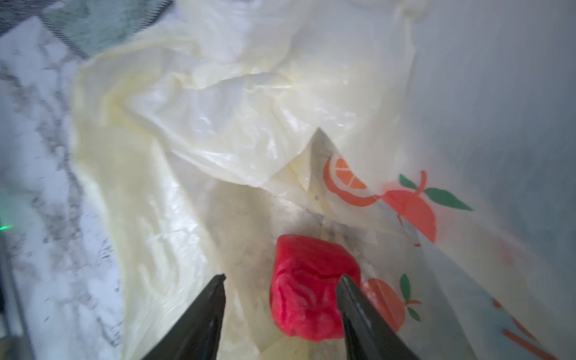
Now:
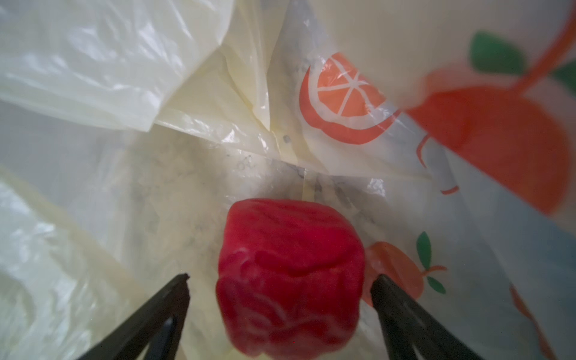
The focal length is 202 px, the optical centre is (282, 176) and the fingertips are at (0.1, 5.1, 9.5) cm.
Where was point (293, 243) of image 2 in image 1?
[321, 260]
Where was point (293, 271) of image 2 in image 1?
[321, 275]
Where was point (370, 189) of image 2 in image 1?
[367, 238]
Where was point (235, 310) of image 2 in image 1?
[285, 297]
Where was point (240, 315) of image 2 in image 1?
[288, 299]
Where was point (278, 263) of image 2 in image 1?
[313, 270]
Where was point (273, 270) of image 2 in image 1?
[310, 273]
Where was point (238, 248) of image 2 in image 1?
[289, 259]
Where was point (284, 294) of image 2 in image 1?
[315, 287]
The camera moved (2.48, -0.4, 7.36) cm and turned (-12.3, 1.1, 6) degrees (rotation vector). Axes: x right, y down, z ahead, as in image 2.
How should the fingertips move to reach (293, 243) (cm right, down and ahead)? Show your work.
In image 1: (321, 260)
Lens distortion: small, but non-square pixels can throw off triangulation
Estimated depth ≈ 8.9 cm
Right of the camera ≈ 0.5 cm
Down from the camera ≈ 2.7 cm
Offset = (right, down, depth) − fingertips = (0.5, 2.7, 8.9) − (0.1, 5.1, 9.5) = (0.4, -2.4, -0.6) cm
Between the fingers? no
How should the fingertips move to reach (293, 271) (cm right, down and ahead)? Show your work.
In image 1: (321, 275)
Lens distortion: small, but non-square pixels can throw off triangulation
Estimated depth ≈ 8.4 cm
Right of the camera ≈ 0.5 cm
Down from the camera ≈ 3.6 cm
Offset = (right, down, depth) − fingertips = (0.5, 3.6, 8.4) − (0.1, 5.1, 9.5) = (0.4, -1.5, -1.1) cm
Between the fingers? maybe
